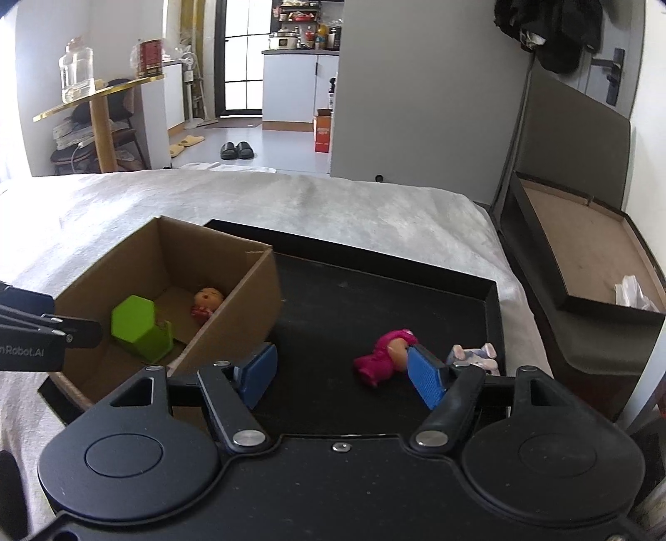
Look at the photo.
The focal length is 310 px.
How far back from the lens is the tray at (375, 275)? Tell me briefly.
=> Maybe 15.2 inches.
What distance separates point (180, 185) from the camera? Answer in a sentence.
=> Point (180, 185) sits about 22.6 inches away.
closest to cam between point (247, 283) and point (216, 136)? Answer in a sentence.
=> The closer one is point (247, 283).
How far does point (420, 296) lie from the point of view of this shot? Answer in a sentence.
=> I'd say 14.3 inches.
Give me the depth of point (585, 289). Answer in a sentence.
=> I'd estimate 15.8 inches.
what is distance of point (482, 55) to the camera
Tell me briefly.
=> Estimated at 40.3 inches.
distance from point (362, 142) to the tray at (375, 275)? Answer in a sentence.
=> I get 47.1 inches.
Point (362, 142) — depth? Answer in a sentence.
=> It's about 55.1 inches away.
